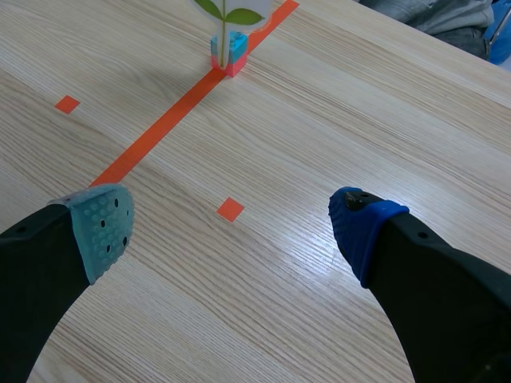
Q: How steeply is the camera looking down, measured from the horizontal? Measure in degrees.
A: 63
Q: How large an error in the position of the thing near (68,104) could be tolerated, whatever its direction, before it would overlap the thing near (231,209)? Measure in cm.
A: 20.0
